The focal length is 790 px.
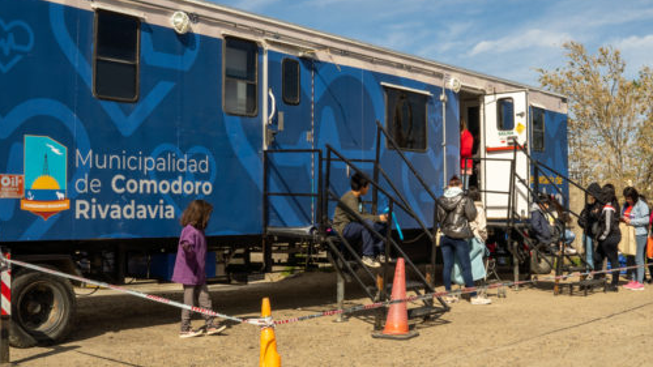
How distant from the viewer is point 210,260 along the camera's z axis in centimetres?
899

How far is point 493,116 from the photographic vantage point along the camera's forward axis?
1321cm

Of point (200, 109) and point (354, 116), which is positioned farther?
point (354, 116)

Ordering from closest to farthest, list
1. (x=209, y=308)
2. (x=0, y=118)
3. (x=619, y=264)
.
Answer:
(x=0, y=118) → (x=209, y=308) → (x=619, y=264)

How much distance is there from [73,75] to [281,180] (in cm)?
281

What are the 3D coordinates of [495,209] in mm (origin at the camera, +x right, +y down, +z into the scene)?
(2823, 437, 13030)

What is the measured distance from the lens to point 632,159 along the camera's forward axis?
27357 mm

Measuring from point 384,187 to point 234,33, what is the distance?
10.6 feet

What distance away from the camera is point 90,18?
7834mm

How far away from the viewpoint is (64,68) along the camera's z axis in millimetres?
7593

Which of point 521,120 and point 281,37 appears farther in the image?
point 521,120

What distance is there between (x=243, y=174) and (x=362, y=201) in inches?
64.9

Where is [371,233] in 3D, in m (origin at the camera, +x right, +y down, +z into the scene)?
(0.53, 0.57, 9.15)

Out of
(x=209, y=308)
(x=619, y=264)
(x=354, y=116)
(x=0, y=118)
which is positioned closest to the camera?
(x=0, y=118)

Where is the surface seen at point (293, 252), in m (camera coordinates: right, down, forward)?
(-0.41, 0.85, 9.80)

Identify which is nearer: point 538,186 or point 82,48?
point 82,48

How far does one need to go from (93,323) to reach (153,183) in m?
2.07

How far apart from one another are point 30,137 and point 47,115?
0.87ft

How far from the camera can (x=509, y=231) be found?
12.2 m

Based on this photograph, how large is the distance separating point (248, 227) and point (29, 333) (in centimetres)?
262

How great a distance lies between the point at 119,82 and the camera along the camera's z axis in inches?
316

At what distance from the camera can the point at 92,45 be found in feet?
25.6

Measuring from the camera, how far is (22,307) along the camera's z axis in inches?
296
